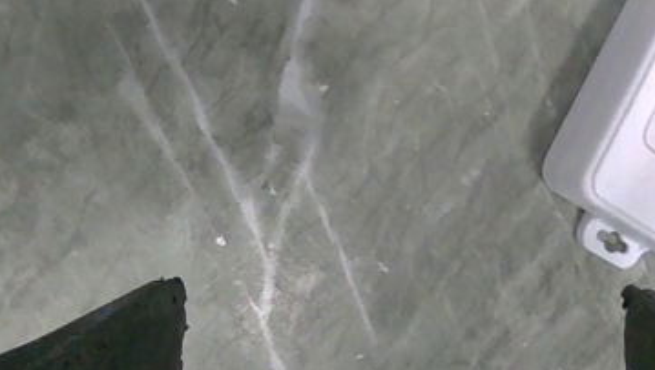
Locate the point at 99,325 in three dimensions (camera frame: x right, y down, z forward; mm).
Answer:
(-33, 21, 120)

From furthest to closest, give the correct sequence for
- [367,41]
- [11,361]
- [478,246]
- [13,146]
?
1. [478,246]
2. [367,41]
3. [13,146]
4. [11,361]

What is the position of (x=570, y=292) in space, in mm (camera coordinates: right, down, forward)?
(85, 38, 267)

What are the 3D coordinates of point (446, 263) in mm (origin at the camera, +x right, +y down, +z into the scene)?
(39, 25, 251)

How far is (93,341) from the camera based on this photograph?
0.114 m

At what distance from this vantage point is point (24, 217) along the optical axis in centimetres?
21.3

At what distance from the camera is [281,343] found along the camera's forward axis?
0.785 feet

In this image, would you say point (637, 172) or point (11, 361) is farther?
point (637, 172)

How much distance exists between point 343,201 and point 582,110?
0.081 meters

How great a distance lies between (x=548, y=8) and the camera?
0.806 feet

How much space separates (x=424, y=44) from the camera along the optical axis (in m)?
0.236

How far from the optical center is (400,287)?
24.8 cm

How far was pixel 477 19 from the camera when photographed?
0.240 metres

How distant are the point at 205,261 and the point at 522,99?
0.110 metres

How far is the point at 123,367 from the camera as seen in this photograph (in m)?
0.123

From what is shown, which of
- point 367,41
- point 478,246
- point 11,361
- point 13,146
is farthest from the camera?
point 478,246

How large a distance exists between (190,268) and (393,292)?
6.3 centimetres

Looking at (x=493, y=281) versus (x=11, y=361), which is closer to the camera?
(x=11, y=361)

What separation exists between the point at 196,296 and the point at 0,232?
5.2cm

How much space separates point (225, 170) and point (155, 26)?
42 millimetres

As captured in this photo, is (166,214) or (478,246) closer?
(166,214)

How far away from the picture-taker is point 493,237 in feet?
0.834

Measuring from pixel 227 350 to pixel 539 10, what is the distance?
5.59 inches
